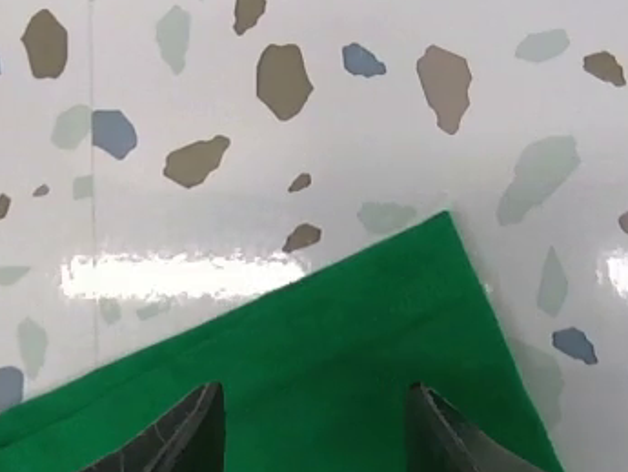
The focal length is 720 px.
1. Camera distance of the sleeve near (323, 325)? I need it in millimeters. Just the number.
179
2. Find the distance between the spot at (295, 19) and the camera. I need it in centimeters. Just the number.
18.4
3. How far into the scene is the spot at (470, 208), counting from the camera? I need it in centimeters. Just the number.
17.1
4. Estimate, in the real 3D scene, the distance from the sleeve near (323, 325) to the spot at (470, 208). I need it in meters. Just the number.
0.046
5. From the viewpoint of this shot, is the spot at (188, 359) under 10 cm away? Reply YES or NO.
NO
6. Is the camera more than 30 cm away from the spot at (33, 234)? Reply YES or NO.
NO
